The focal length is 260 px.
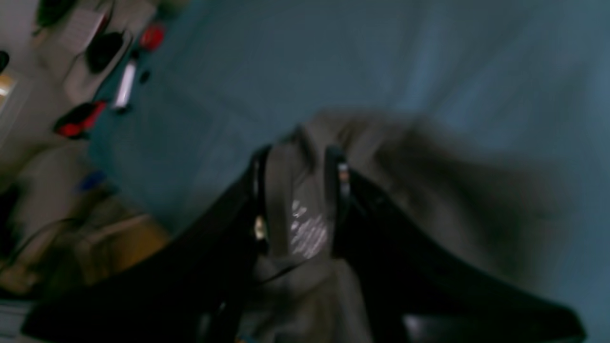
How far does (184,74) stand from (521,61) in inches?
16.24

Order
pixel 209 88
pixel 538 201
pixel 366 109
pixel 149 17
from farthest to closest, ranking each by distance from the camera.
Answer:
pixel 149 17 → pixel 209 88 → pixel 366 109 → pixel 538 201

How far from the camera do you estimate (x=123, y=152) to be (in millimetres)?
396

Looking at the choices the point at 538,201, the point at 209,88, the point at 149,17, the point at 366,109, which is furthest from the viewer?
the point at 149,17

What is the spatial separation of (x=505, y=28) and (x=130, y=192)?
1.540 feet

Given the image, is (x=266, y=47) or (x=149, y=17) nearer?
(x=266, y=47)

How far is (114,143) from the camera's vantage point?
0.41m

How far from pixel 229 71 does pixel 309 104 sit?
5.67 inches

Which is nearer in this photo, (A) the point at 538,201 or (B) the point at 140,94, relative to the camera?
(A) the point at 538,201

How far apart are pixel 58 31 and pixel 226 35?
602 mm

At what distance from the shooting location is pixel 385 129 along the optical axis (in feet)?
0.81

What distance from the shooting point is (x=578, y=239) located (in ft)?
0.56

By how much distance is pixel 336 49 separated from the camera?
0.30m

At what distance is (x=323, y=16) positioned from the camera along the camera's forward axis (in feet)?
1.05

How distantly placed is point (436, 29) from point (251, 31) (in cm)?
24.1

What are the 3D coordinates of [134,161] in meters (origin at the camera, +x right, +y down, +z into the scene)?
(-0.250, -0.015, 0.380)

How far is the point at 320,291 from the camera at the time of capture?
0.22 m

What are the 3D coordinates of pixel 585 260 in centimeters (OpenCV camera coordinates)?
(18.3, 5.8, 16.7)

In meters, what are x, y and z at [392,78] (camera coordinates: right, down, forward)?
(0.086, -0.093, 0.260)

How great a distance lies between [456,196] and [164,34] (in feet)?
1.69

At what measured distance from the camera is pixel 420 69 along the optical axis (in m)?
0.25

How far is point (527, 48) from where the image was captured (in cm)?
21.4
